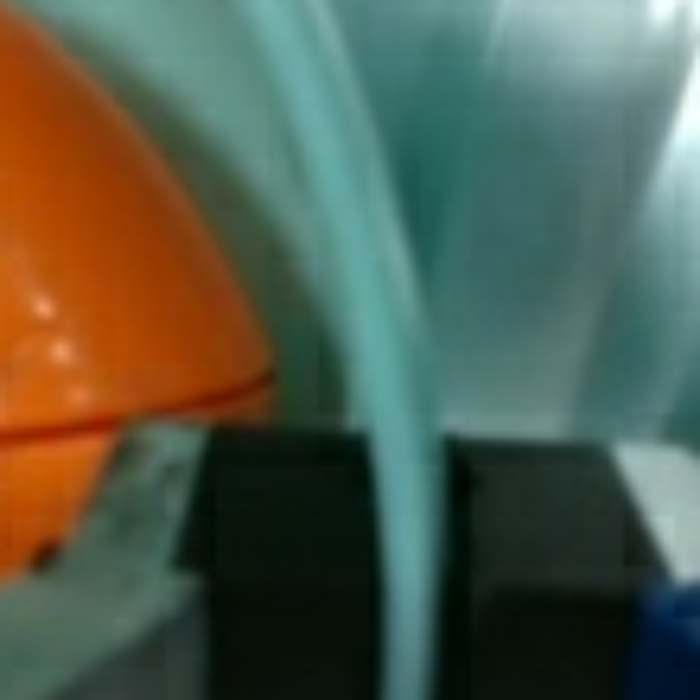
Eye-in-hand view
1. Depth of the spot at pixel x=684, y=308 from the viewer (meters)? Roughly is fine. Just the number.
0.09
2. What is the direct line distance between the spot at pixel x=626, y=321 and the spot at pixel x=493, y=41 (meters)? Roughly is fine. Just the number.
0.03
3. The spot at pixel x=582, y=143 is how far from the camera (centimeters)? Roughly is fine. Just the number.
10
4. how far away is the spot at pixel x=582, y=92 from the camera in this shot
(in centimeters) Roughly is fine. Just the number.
9
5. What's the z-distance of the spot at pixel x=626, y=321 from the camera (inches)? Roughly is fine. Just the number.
4
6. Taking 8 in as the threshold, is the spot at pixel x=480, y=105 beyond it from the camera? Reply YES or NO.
NO
